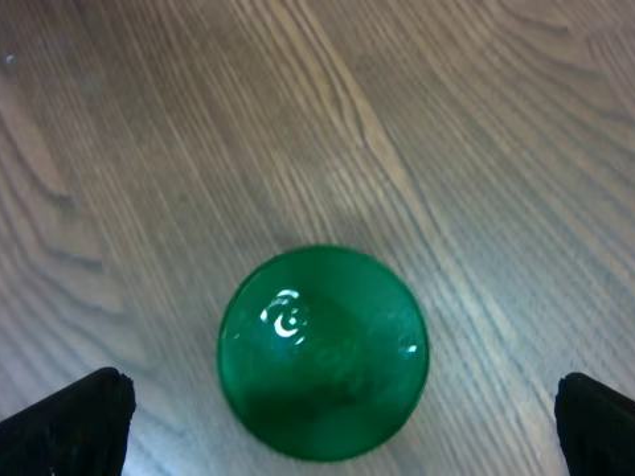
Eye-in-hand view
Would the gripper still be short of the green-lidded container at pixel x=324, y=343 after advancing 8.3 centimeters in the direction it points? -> No
